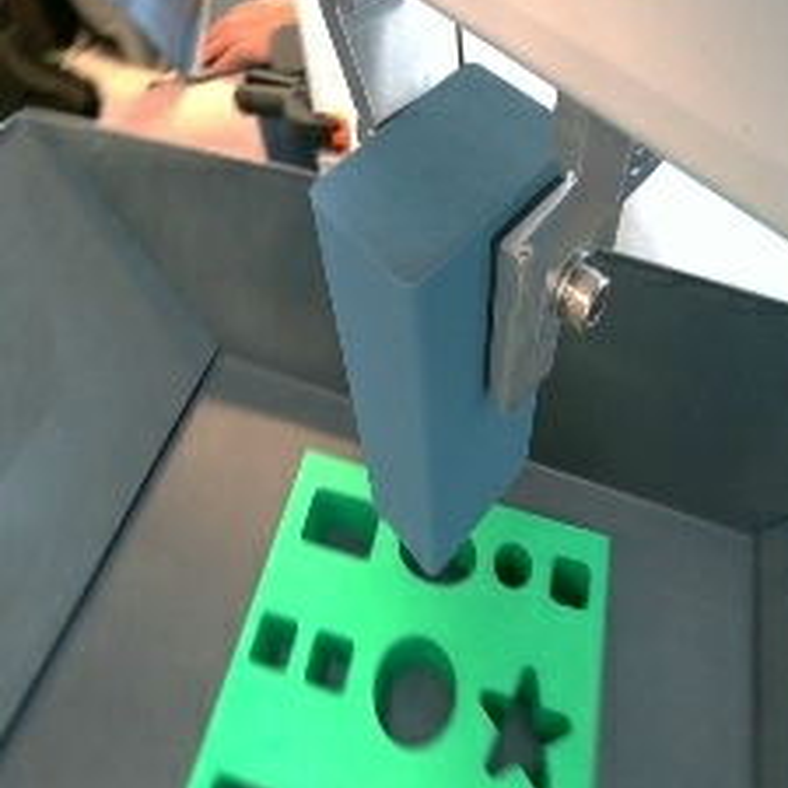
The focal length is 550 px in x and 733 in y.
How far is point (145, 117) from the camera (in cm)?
69.7
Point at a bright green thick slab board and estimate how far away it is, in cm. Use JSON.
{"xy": [376, 716], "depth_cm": 34.1}
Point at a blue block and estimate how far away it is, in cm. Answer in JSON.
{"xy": [408, 225], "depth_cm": 11.2}
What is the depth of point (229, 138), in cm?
67.2
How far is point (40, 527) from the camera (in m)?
0.408
